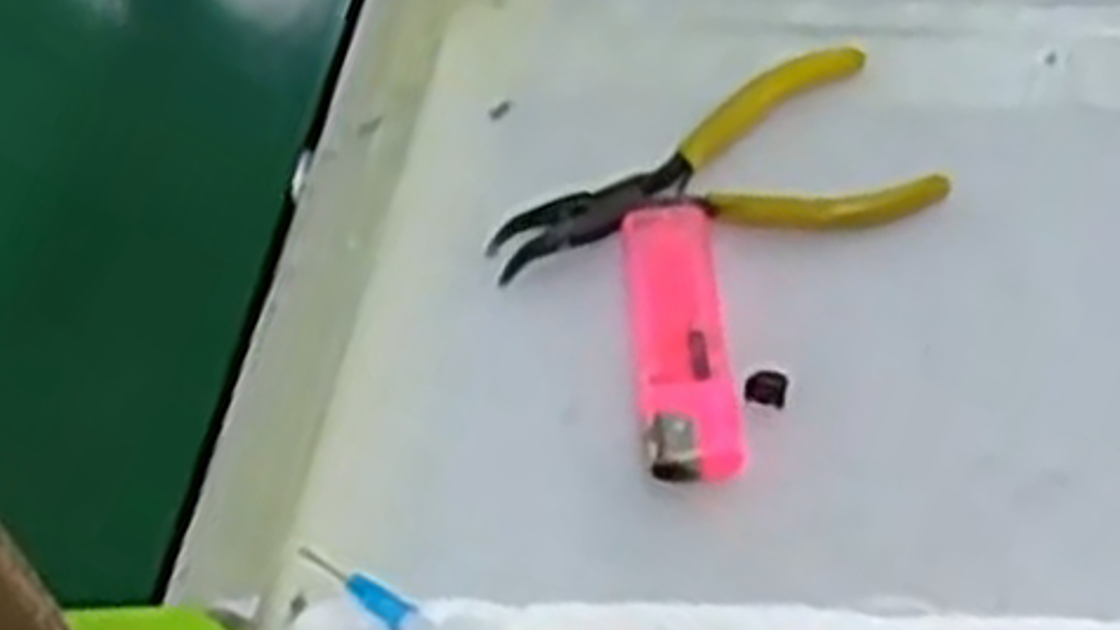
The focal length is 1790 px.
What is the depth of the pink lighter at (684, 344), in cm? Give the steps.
Edges: (660, 205), (702, 483)
Actual size across the line of sight ≈ 6.9 cm
Size in pixels = √((702 - 660)² + (483 - 205)²) = 281 px
Distance = focal length × actual size / size in pixels = 1790 × 6.9 / 281 = 44.0 cm
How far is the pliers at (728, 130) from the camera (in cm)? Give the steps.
Edges: (487, 251), (947, 178)
Actual size across the line of sight ≈ 12.6 cm
Size in pixels = √((947 - 487)² + (251 - 178)²) = 466 px
Distance = focal length × actual size / size in pixels = 1790 × 12.6 / 466 = 48.4 cm
